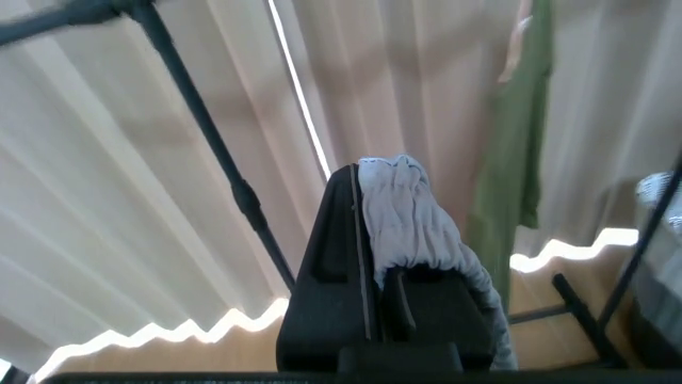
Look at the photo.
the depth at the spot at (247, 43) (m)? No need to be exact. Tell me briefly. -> Estimated at 0.68 meters.
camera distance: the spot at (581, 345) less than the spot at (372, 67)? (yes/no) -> No
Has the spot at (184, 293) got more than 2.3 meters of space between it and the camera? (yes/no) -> No
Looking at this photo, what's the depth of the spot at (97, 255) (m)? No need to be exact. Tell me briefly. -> Roughly 1.02 meters from the viewpoint.
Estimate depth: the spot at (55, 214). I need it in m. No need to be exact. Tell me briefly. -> Depth: 0.91 meters.
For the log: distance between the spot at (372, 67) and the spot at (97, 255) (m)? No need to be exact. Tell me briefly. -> Best guess: 0.96 meters.
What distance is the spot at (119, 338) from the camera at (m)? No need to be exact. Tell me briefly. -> Around 1.33 meters.
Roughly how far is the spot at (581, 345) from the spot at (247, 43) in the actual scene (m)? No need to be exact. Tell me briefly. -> 1.16 meters or so.
